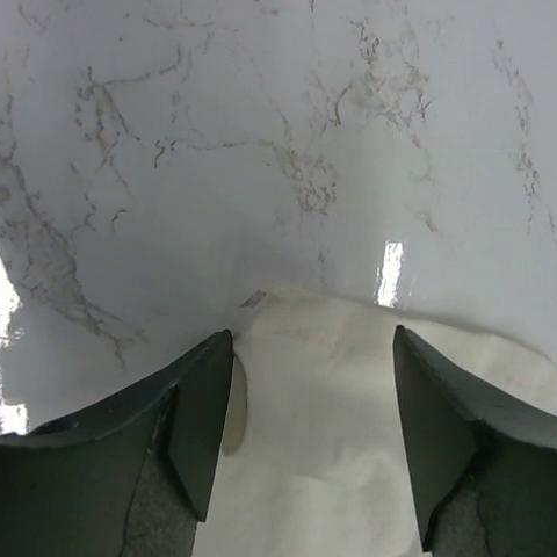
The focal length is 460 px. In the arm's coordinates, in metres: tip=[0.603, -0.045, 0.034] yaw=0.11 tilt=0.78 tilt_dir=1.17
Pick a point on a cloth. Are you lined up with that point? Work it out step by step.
Cloth: at (315, 482)
Spot straight below the gripper: (291, 324)
Offset right in the picture ≈ 0.011 m
Offset up in the picture ≈ -0.072 m
Picture right, in the arm's axes = (cos(yaw), sin(yaw)) = (cos(0.11), sin(0.11)) = (0.994, 0.110)
Picture up, in the arm's axes = (-sin(yaw), cos(yaw)) = (-0.110, 0.994)
Move = offset right × picture right + offset up × picture up = 0.011 × (0.994, 0.110) + (-0.072) × (-0.110, 0.994) = (0.019, -0.070) m
New position = tip + move = (0.603, -0.045) + (0.019, -0.070) = (0.622, -0.115) m
Length of the move = √(0.019² + (-0.070)²) = 0.073 m
Lined up (within 0.02 m)? 0.073 ≥ 0.02, so no
